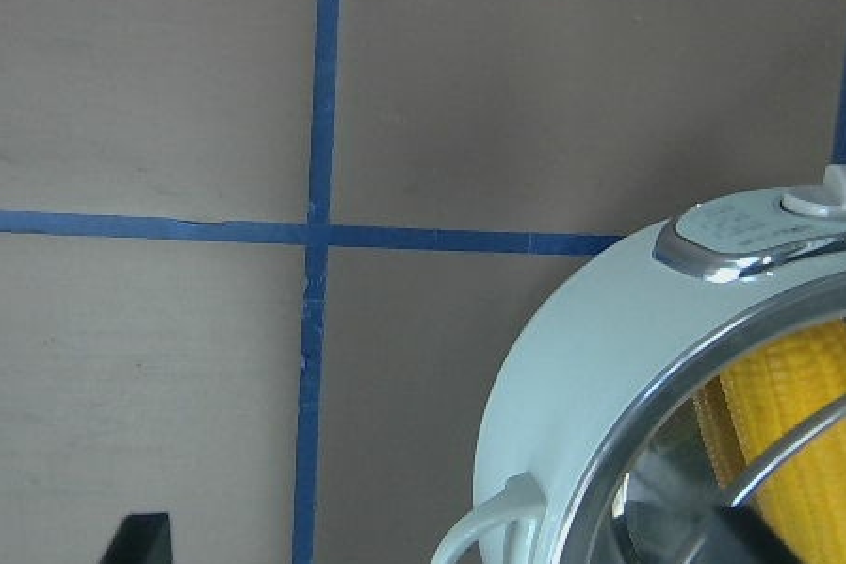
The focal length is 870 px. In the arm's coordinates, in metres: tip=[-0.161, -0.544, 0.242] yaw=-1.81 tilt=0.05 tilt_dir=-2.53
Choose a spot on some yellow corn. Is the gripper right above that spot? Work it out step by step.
Yellow corn: pixel (829, 504)
Going straight down, the gripper lands at: (369, 267)
Gap right in the picture: about 0.169 m
Gap up in the picture: about -0.075 m
Picture right, in the arm's axes = (cos(yaw), sin(yaw)) = (cos(-1.81), sin(-1.81)) = (-0.237, -0.972)
Picture up, in the arm's axes = (-sin(yaw), cos(yaw)) = (0.972, -0.237)
Move = gap right * picture right + gap up * picture up = 0.169 * (-0.237, -0.972) + (-0.075) * (0.972, -0.237) = (-0.113, -0.146) m
New position = tip + move = (-0.161, -0.544) + (-0.113, -0.146) = (-0.274, -0.690) m
Length of the move = sqrt((-0.113)^2 + (-0.146)^2) = 0.185 m
Lined up (within 0.02 m)? 0.185 >= 0.02, so no
